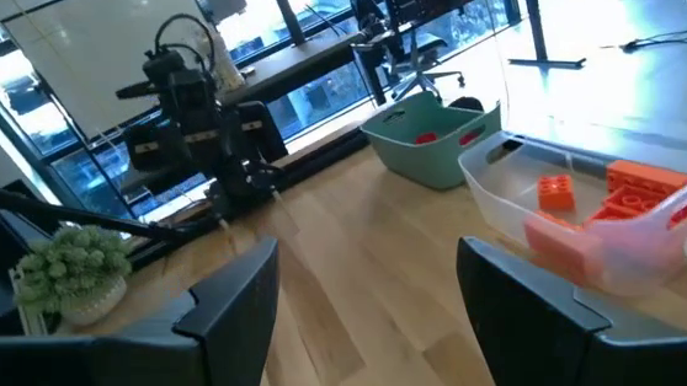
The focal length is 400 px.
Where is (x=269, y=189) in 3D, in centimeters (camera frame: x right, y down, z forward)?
(-13.8, -0.6, 73.8)

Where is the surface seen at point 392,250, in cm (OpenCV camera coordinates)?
(5.8, 6.8, 48.0)

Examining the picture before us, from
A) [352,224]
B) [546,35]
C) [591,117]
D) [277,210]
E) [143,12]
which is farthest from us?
[546,35]

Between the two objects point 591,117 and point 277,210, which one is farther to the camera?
point 591,117

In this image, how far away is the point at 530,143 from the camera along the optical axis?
1.700 feet

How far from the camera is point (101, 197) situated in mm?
3660

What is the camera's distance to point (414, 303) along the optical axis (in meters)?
0.396

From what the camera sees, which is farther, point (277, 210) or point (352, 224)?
point (277, 210)

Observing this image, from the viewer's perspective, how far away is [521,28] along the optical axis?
397.2 cm

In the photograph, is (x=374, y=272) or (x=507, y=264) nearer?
(x=507, y=264)

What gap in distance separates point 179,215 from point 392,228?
52.1 centimetres

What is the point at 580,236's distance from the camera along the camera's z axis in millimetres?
310

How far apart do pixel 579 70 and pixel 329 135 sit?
2826 mm

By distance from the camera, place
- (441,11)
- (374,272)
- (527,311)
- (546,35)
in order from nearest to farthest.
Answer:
(527,311) < (374,272) < (441,11) < (546,35)

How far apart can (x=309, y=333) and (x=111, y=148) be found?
11.886 feet

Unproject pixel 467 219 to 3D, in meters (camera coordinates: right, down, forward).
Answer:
(0.146, 0.031, 0.478)

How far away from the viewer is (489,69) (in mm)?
3671

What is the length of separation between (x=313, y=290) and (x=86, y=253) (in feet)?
1.098

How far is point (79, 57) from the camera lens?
310.8 cm

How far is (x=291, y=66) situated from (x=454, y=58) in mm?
3256

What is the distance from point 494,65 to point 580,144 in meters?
3.561

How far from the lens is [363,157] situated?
0.753m

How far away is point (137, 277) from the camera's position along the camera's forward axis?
688 mm
